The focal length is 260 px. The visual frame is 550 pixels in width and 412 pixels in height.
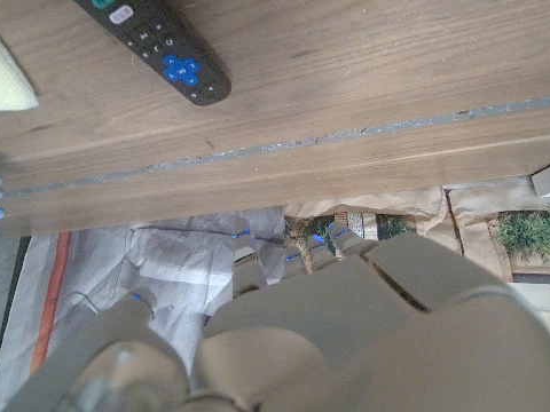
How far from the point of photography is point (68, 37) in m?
0.188

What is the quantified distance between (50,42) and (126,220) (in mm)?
515

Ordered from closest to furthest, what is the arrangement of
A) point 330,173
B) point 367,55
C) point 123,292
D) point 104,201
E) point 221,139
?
point 367,55 < point 221,139 < point 330,173 < point 104,201 < point 123,292

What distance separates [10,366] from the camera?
2.180 ft

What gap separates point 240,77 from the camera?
0.230 metres

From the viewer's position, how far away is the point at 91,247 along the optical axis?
0.700 meters

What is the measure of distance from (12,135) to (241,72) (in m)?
0.275

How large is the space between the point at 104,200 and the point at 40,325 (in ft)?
1.442

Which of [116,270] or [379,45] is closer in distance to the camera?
[379,45]

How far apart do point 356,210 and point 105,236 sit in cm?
65.0

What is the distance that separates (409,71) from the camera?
0.233 m

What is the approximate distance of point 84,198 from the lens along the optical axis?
0.486 m

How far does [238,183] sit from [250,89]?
231 mm

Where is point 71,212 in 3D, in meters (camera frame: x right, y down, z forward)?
(-0.434, 0.013, 0.558)

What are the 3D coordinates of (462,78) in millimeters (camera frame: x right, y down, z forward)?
(180, -112, 245)

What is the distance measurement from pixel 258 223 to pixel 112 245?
0.400m

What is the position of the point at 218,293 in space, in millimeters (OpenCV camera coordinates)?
(-134, 192, 608)

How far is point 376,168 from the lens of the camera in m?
0.433

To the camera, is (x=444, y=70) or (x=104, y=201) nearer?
(x=444, y=70)

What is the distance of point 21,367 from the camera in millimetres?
655

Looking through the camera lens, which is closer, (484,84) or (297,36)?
(297,36)

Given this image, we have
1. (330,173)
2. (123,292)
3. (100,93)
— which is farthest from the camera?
(123,292)

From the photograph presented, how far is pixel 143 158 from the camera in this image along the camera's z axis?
14.06 inches
